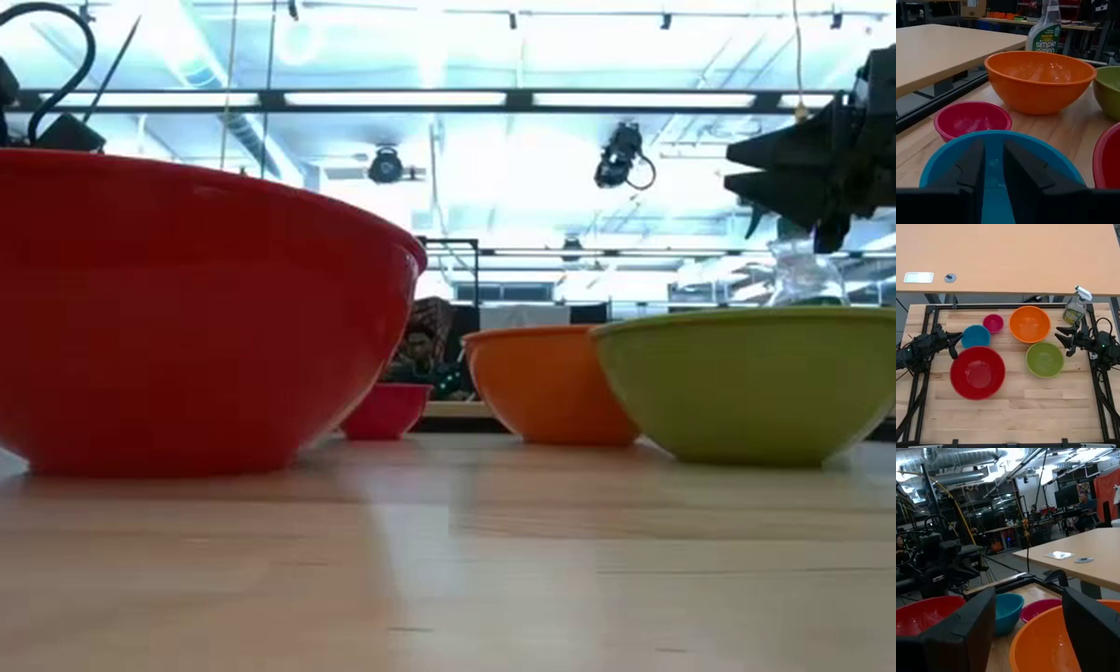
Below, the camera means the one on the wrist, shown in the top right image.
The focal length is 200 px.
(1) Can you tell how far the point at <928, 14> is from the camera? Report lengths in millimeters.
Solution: Looks like 2911 millimeters.
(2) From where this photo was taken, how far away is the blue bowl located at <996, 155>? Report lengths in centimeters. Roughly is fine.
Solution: 25 centimeters from the camera.
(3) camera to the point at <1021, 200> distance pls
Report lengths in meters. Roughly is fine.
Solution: About 0.08 meters from the camera.
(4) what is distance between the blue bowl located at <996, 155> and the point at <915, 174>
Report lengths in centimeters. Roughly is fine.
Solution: ~11 centimeters
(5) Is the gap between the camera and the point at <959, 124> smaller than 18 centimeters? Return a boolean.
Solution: False
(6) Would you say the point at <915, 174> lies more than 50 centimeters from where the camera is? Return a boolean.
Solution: False
